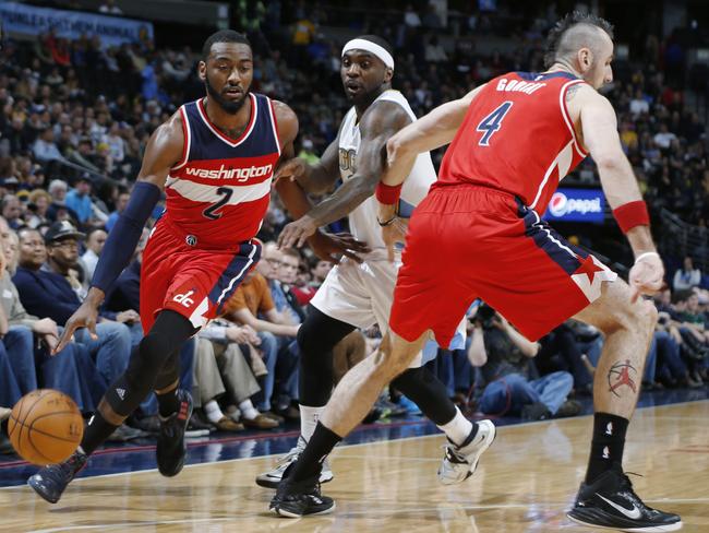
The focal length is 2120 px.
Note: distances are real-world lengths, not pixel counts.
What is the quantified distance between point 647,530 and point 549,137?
148cm

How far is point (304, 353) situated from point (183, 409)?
66cm

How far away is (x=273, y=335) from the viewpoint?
1647cm

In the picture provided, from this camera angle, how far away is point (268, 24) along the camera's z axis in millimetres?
44281

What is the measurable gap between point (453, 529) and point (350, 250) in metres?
2.32

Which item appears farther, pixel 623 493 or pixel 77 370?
pixel 77 370

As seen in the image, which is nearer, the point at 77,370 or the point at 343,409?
the point at 343,409

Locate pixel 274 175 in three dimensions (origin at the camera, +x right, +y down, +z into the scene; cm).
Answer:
(-38, -43, 1009)

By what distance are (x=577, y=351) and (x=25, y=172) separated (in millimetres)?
7162

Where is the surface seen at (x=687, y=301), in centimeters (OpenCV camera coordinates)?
(435, 46, 2770)

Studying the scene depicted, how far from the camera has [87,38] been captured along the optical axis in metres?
35.5

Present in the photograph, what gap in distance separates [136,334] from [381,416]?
3227mm

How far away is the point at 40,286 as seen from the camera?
46.7ft

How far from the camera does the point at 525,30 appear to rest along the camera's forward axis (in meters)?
54.2

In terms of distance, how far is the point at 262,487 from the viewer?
10023mm

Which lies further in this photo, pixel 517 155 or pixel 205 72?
pixel 205 72

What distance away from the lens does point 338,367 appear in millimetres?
16094

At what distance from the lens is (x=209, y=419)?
50.4ft

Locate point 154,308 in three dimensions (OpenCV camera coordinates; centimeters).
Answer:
(-93, 19, 983)

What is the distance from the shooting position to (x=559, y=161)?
8016 millimetres

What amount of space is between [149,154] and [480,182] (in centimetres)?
196

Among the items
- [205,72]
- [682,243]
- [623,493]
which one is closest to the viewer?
[623,493]

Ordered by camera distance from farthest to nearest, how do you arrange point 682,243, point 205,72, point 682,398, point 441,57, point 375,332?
point 441,57, point 682,243, point 682,398, point 375,332, point 205,72
